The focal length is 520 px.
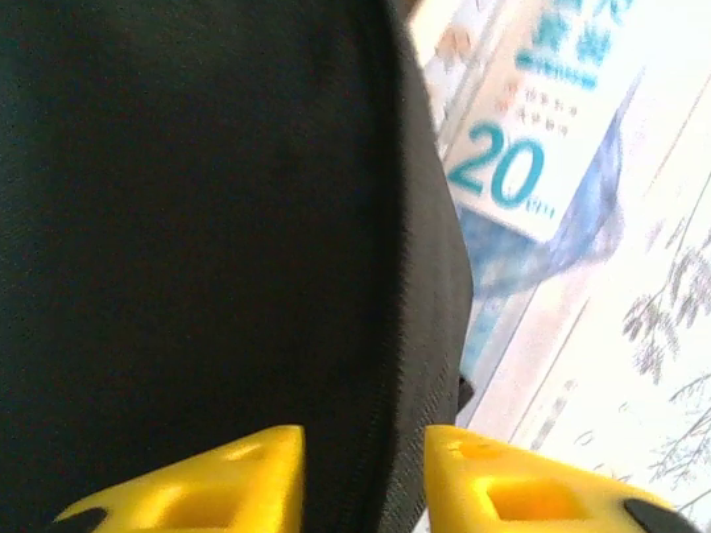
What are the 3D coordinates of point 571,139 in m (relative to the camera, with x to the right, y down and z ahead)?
(0.077, -0.045, 0.182)

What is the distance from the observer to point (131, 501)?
2.61 inches

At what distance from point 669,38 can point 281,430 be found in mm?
180

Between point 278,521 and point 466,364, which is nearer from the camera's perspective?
point 278,521

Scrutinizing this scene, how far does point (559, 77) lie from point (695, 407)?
0.125 m

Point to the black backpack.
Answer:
[164, 207]

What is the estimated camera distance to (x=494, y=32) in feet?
0.629

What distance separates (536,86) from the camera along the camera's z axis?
0.609 feet

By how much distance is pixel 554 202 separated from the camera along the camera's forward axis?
187 millimetres

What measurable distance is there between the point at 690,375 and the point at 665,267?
0.127 feet

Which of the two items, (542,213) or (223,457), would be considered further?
(542,213)

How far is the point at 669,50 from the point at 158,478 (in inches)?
7.76

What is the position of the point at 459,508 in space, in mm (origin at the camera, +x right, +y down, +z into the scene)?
(13, 31, 65)

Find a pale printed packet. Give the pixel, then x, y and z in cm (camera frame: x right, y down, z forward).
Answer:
(548, 141), at (6.9, -4.5, 18.4)

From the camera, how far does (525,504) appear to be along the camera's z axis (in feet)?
0.240

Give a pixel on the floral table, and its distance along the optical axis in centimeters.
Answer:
(706, 273), 17.5 centimeters

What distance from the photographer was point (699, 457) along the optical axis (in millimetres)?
178

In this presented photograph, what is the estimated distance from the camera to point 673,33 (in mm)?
172

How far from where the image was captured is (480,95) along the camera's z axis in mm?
193

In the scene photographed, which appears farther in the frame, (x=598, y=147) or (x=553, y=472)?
(x=598, y=147)
